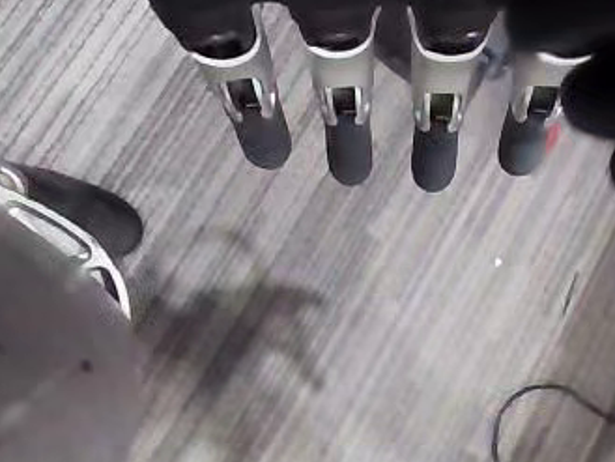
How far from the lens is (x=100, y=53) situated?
1.960 feet

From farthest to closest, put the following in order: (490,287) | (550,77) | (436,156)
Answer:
(490,287), (436,156), (550,77)

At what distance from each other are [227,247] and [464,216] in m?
0.268

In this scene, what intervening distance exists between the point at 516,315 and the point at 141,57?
18.86 inches

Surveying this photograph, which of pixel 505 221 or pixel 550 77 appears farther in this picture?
pixel 505 221

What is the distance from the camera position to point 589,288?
671 mm

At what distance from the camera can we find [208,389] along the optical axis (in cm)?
58.2

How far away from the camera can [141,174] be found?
59.3 centimetres

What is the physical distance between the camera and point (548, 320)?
65.4 cm

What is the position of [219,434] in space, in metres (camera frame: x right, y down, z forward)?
(-0.088, 0.206, 0.578)

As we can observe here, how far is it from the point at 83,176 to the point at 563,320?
54.6 cm

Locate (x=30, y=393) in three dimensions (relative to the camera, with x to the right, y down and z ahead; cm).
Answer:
(-5.5, 3.4, 12.5)

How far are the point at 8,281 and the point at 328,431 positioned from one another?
50.5 cm

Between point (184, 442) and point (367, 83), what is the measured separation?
508 mm

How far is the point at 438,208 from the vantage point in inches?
25.41

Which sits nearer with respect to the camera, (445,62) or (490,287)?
(445,62)

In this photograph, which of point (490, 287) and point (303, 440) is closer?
point (303, 440)

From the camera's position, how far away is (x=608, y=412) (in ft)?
2.154

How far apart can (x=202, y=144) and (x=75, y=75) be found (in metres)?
0.120

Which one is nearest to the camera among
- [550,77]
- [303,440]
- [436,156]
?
[550,77]

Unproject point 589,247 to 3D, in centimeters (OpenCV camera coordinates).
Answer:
(35.8, 1.8, 67.8)

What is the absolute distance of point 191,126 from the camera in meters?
0.606

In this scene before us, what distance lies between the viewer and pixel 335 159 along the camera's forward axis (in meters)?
0.174
